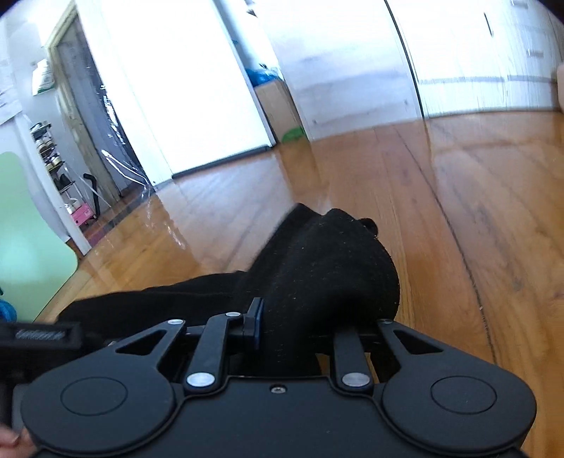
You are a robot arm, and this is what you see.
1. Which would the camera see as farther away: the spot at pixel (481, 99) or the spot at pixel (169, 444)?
I think the spot at pixel (481, 99).
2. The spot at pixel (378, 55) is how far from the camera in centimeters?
I'd say 73.4 centimeters.
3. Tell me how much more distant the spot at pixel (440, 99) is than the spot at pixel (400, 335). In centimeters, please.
67.7 centimeters farther.
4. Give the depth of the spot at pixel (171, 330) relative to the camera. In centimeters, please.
The spot at pixel (171, 330) sits about 8.1 centimeters away.
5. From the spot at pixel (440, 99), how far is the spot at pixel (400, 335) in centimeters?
They're about 106.6 centimeters apart.
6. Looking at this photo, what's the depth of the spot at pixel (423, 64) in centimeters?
It's roughly 70.0 centimeters from the lens.
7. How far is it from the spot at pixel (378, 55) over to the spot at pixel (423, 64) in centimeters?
My estimate is 17.7 centimeters.
